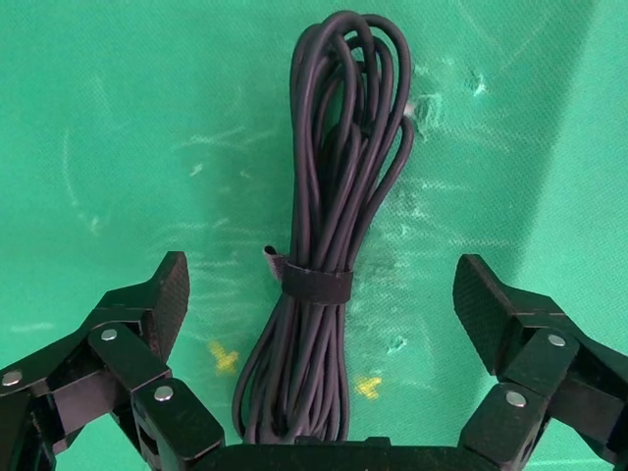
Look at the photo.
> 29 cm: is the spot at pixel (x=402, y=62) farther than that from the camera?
No
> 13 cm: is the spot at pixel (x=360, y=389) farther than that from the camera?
Yes
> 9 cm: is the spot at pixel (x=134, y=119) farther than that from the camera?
Yes
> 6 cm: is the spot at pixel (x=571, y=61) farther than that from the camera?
Yes
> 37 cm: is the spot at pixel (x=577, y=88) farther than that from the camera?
No
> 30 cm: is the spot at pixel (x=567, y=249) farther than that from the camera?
No
